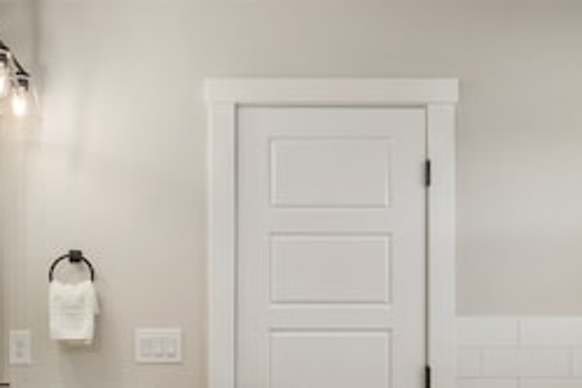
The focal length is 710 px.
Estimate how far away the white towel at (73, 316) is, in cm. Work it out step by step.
Edges: (74, 281), (74, 345)
True size: about 23.6 cm
Apparent size = 345 - 281 = 64 px
Depth = focal length * true size / apparent size = 710 * 23.6 / 64 = 261.8 cm
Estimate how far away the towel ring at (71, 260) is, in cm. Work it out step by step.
Edges: (47, 270), (95, 270)
True size: about 18.4 cm
Apparent size = 95 - 47 = 48 px
Depth = focal length * true size / apparent size = 710 * 18.4 / 48 = 272.2 cm
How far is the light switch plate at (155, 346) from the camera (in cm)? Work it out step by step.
Edges: (134, 346), (183, 346)
True size: about 18.8 cm
Apparent size = 183 - 134 = 49 px
Depth = focal length * true size / apparent size = 710 * 18.8 / 49 = 272.4 cm
